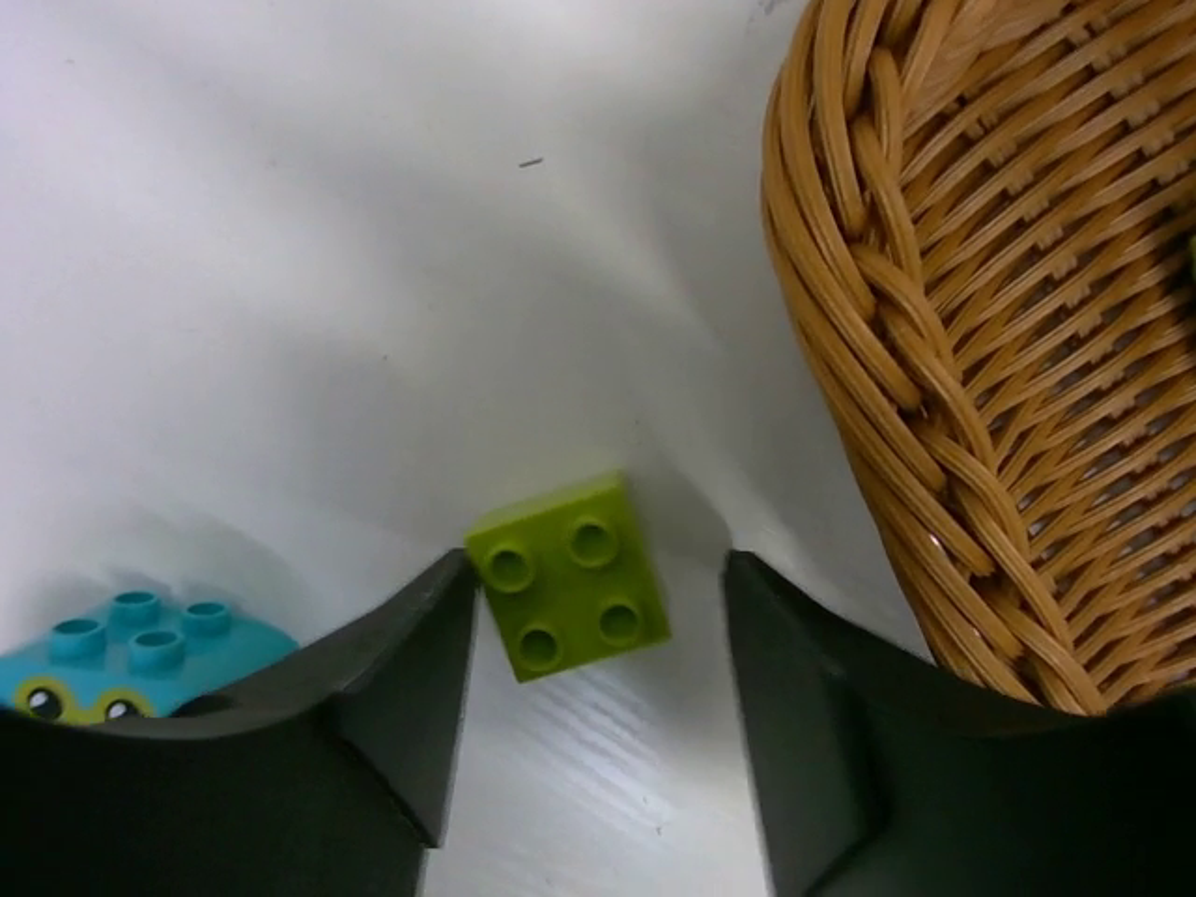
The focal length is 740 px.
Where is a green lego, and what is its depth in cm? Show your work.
Location: (563, 565)
Opposite edges: (490, 604), (646, 554)
Size in the image = √((646 - 490)² + (604 - 554)²) = 164 px
True size ≈ 3.2 cm
Distance = focal length × true size / size in the image = 740 × 3.2 / 164 = 14.4 cm
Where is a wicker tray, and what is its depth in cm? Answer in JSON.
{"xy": [982, 176], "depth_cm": 13.4}
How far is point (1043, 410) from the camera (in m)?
0.140
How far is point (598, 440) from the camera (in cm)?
15.2
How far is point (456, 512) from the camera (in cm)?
15.6
